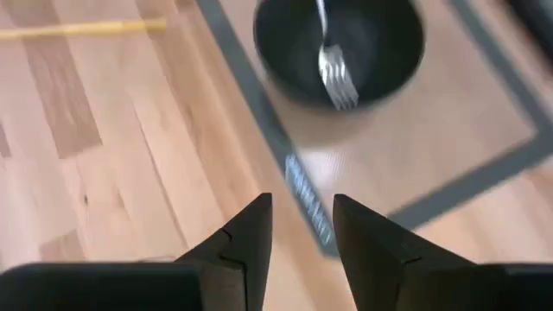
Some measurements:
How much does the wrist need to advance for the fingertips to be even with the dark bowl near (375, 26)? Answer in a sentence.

The approach-axis offset between the TCP and the dark bowl is 20.4 cm.

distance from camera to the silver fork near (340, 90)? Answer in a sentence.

The distance from the camera to the silver fork is 29.2 cm.

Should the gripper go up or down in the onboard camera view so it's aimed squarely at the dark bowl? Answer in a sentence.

Going by the hand-eye camera, the hand must shift toward the dark bowl up.

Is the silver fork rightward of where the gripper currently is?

yes

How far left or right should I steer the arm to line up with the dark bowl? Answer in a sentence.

Centering the tool tip on the dark bowl calls for a sideways translation of 8.5 cm right.

